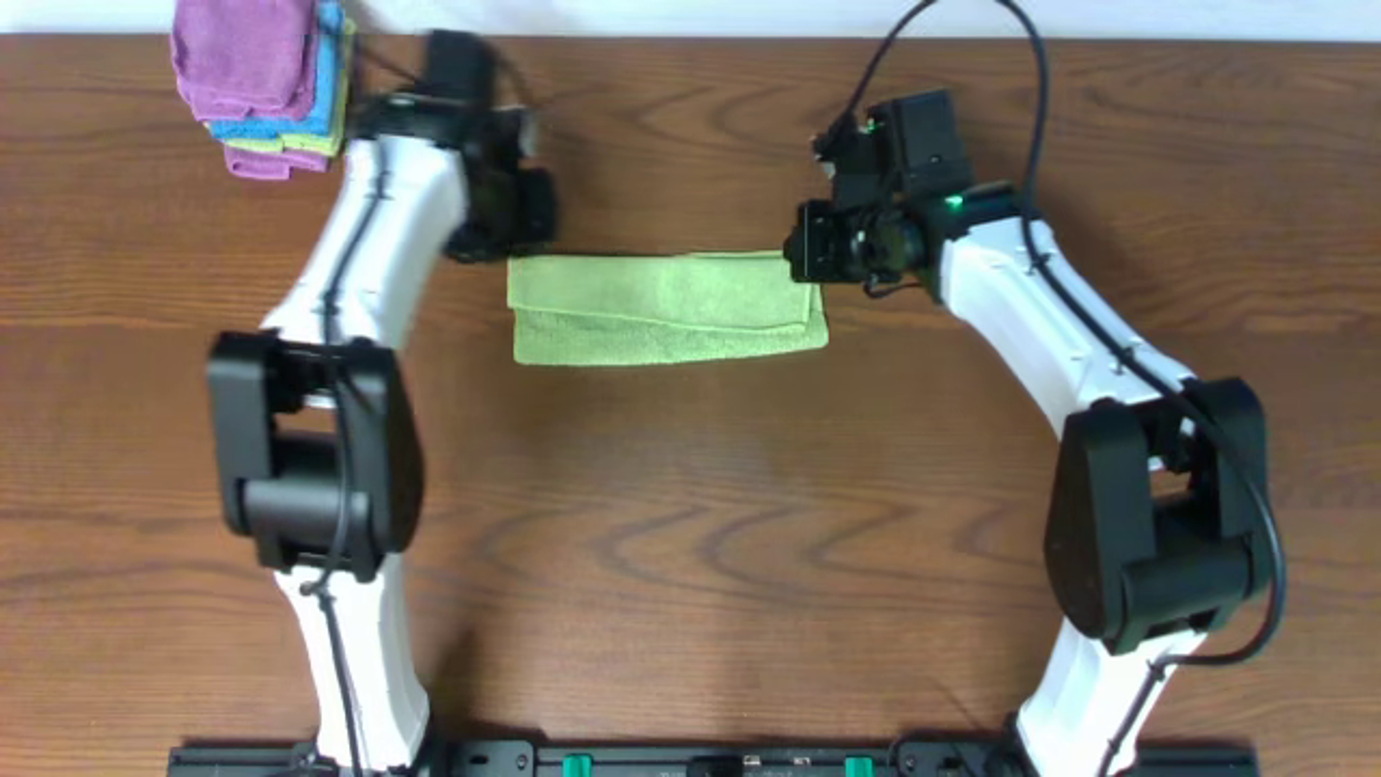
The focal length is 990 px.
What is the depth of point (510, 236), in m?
0.81
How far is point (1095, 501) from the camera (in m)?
0.48
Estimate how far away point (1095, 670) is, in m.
0.56
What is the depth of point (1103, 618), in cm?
49.5
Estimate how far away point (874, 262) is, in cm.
76.3
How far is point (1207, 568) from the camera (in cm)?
49.0
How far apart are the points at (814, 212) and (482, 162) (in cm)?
26.6
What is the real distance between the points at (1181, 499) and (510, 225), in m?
0.53
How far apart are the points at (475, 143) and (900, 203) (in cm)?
31.2
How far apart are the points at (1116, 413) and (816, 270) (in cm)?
34.4
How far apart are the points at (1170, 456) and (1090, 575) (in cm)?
7.9
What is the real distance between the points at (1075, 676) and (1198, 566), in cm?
13.6
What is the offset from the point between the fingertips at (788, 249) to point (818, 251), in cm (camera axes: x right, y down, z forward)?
1.4, 1.6, -10.4
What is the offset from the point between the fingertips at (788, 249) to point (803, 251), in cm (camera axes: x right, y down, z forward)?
0.2, 1.7, -10.5
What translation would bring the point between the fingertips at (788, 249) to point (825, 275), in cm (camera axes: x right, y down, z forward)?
2.0, 3.5, -10.0
